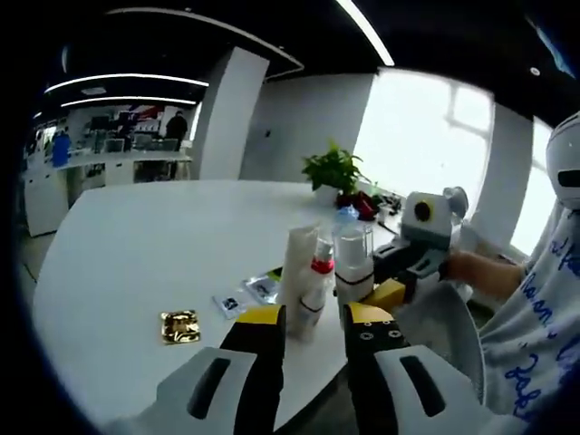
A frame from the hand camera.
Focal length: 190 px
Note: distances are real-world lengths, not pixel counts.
- Straight-line distance, pixel (324,356) to pixel (228,258)?
- 30 centimeters
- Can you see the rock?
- nope
- Point to a green plant, then give the depth in cm. If something is missing from the image, reply 'N/A'.
- (333,169), 104 centimeters
- At which pixel can you see a gold packet, and how far away, in cm? If something is missing from the image, reply 'N/A'.
- (179,326), 21 centimeters
